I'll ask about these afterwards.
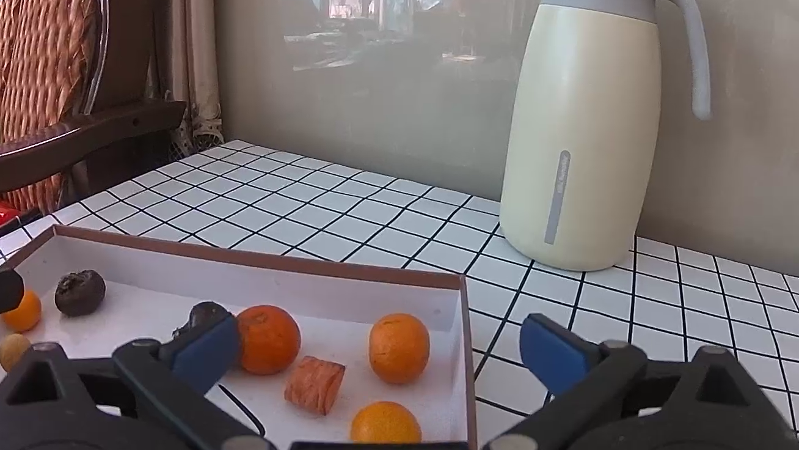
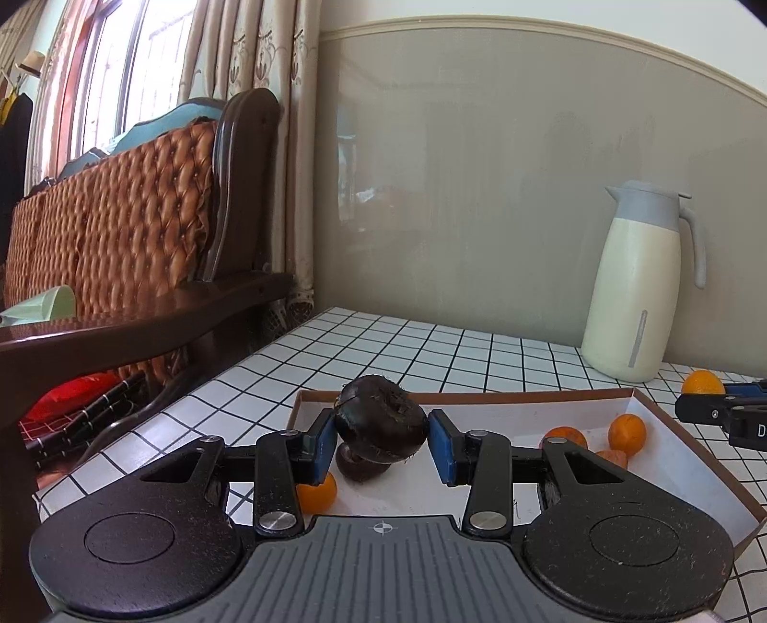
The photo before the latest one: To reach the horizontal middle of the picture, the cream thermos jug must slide left.
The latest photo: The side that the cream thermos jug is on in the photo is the right.
